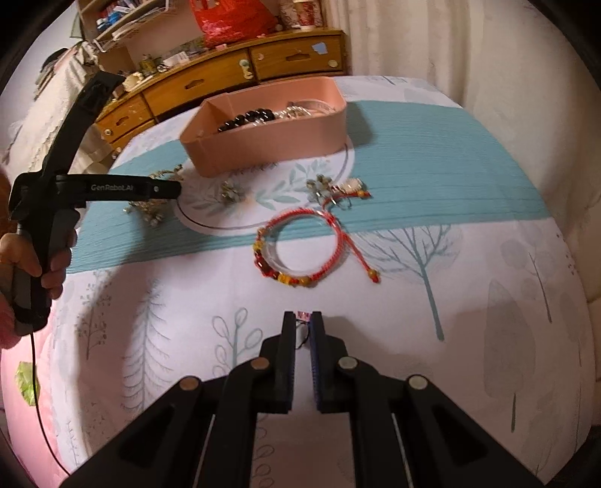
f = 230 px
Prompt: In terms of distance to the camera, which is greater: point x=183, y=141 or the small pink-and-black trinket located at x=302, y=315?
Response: Of point x=183, y=141 and the small pink-and-black trinket located at x=302, y=315, the one sitting further away is point x=183, y=141.

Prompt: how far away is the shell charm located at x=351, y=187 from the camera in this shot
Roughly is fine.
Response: The shell charm located at x=351, y=187 has a depth from the camera of 178 mm.

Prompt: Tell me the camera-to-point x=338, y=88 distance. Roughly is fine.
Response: The depth of point x=338, y=88 is 201 mm.

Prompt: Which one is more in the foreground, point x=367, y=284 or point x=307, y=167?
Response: In the depth comparison of point x=367, y=284 and point x=307, y=167, the closer one is point x=367, y=284.

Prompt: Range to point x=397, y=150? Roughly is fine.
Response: The camera sees point x=397, y=150 at a depth of 204 mm.

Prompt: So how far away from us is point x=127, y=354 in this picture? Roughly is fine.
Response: In camera coordinates, point x=127, y=354 has a depth of 140 mm.

